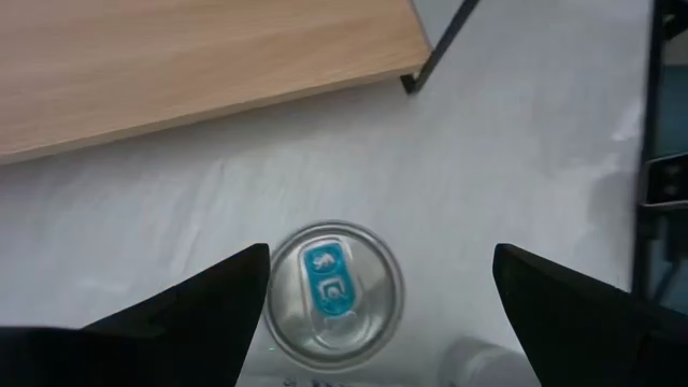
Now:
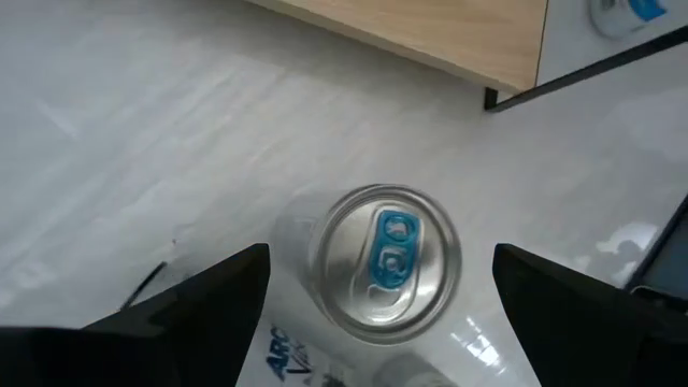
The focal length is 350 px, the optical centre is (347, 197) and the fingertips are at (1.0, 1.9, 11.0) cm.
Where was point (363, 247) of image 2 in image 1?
[302, 294]
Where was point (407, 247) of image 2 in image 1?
[340, 270]
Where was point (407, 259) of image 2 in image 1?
[345, 280]
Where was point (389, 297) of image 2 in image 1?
[347, 320]
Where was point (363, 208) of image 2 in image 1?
[287, 259]
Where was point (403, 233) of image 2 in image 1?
[331, 261]
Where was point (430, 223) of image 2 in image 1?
[351, 239]
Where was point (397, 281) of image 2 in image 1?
[345, 304]
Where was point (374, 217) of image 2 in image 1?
[300, 263]
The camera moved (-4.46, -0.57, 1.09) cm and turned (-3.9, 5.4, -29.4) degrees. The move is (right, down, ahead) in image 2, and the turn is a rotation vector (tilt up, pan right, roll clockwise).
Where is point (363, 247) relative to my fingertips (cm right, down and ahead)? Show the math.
In image 1: (302, 294)
Lens distortion: small
With the camera's turn undone = (302, 294) rotated by (3.9, -5.4, 29.4) degrees = (234, 229)
Shift in x = 234 − 363 = -129 px
Pixels from centre = 234 − 347 = -113 px
Depth = (focal length × move right − pixels from centre × move ahead) / shift = (350 × (-4.46) − (-113) × 1.09) / (-129) = (-1561 − (-123.17)) / (-129) = -1437.83 / (-129) = 11.1 cm
Right of the camera = (x − centre x) × depth / focal length = (363 − 347) × 11.1 / 350 = 0.5 cm
Down from the camera = (y − centre y) × depth / focal length = (247 − 197) × 11.1 / 350 = 1.6 cm
From the fingertips = (right, down, depth) − fingertips = (0.5, 1.6, 11.1) − (1.0, 1.9, 11.0) = (-0.5, -0.3, 0.1) cm
Would the fingertips close on that exact spot? yes
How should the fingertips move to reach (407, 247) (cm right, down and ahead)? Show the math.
In image 1: (340, 270)
Lens distortion: small
With the camera's turn undone = (340, 270) rotated by (3.9, -5.4, 29.4) degrees = (279, 226)
Shift in x = 279 − 407 = -128 px
Pixels from centre = 279 − 347 = -68 px
Depth = (focal length × move right − pixels from centre × move ahead) / shift = (350 × (-4.46) − (-68) × 1.09) / (-128) = (-1561 − (-74.12)) / (-128) = -1486.88 / (-128) = 11.6 cm
Right of the camera = (x − centre x) × depth / focal length = (407 − 347) × 11.6 / 350 = 2.0 cm
Down from the camera = (y − centre y) × depth / focal length = (247 − 197) × 11.6 / 350 = 1.7 cm
From the fingertips = (right, down, depth) − fingertips = (2.0, 1.7, 11.6) − (1.0, 1.9, 11.0) = (1.0, -0.2, 0.6) cm
Would the fingertips close on that exact spot? maybe
